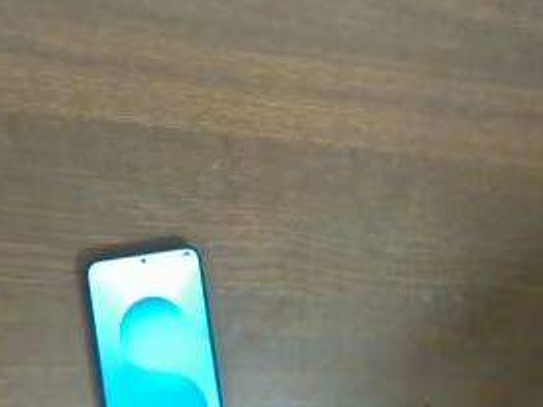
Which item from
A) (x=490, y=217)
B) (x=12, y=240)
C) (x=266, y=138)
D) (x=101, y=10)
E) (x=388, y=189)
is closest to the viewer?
(x=12, y=240)

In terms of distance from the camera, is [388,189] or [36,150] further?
[388,189]

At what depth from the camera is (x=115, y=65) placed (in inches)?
16.09

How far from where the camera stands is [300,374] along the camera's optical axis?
442mm

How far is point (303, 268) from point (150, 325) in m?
0.119

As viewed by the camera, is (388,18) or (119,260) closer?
(119,260)

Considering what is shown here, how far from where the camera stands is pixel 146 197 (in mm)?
408

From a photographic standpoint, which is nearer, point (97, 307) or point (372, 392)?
point (97, 307)

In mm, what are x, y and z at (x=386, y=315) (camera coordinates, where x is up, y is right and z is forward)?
(-79, 78, 477)

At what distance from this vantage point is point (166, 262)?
0.396 m

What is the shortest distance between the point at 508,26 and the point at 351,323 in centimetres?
27.5

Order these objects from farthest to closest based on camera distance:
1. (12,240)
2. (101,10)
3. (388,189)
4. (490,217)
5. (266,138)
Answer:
1. (490,217)
2. (388,189)
3. (266,138)
4. (101,10)
5. (12,240)

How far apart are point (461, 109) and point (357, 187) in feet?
0.371

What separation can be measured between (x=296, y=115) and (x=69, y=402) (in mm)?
246

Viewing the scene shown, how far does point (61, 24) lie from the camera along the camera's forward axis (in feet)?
1.299

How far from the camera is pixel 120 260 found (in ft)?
1.261

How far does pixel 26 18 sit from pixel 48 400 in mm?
239

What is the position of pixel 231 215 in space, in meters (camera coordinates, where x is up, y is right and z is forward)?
(-0.008, -0.028, 0.433)

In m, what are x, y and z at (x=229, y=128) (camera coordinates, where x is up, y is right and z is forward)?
(0.051, -0.030, 0.440)

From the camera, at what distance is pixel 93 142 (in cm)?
39.7

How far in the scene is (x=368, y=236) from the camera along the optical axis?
1.568 feet

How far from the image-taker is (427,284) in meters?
0.496

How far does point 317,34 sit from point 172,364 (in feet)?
0.839
